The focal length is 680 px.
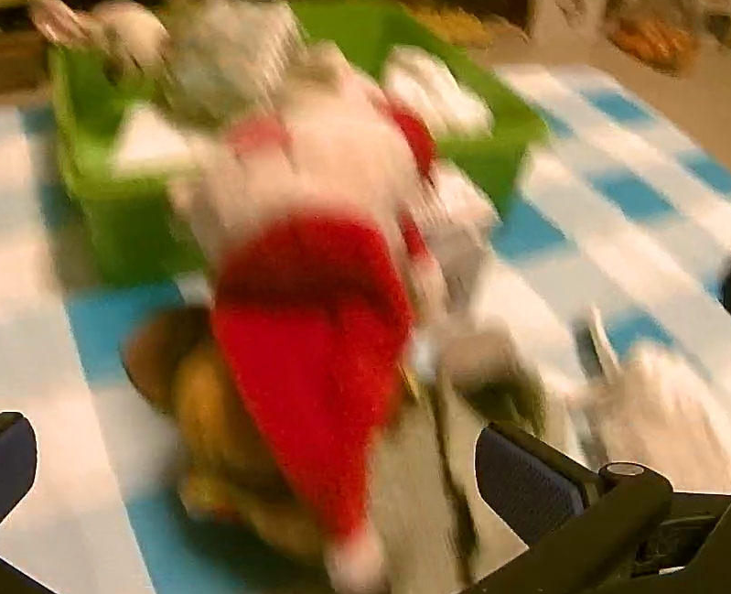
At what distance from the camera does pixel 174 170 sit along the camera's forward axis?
0.27 metres

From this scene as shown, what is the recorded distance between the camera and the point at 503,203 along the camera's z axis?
37.6cm

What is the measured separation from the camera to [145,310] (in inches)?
11.85

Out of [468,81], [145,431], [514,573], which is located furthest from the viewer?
[468,81]

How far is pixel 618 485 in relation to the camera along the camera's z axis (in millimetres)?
96

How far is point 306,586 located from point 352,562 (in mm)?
56

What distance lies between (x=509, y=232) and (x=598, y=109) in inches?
8.81

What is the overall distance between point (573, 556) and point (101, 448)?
0.691ft

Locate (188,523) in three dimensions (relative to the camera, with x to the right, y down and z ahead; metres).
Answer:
(-0.060, 0.081, 0.227)

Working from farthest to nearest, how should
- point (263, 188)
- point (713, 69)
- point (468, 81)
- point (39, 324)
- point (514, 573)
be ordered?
point (713, 69), point (468, 81), point (39, 324), point (263, 188), point (514, 573)

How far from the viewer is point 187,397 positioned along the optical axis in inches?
7.81

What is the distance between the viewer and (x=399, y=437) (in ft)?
0.62

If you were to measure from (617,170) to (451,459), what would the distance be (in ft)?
1.09

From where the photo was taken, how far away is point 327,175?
187 mm

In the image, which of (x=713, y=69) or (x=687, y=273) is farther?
(x=713, y=69)

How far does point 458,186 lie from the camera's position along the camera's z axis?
0.951 feet

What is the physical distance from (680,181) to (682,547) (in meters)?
0.43

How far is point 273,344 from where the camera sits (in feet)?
0.60

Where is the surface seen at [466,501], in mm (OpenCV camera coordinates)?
(30, 59, 192)

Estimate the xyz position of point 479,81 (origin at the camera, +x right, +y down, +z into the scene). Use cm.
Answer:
(7.2, -12.9, 39.9)

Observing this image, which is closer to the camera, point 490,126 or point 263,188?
point 263,188

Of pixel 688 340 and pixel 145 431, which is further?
pixel 688 340

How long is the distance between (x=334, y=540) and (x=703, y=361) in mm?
236
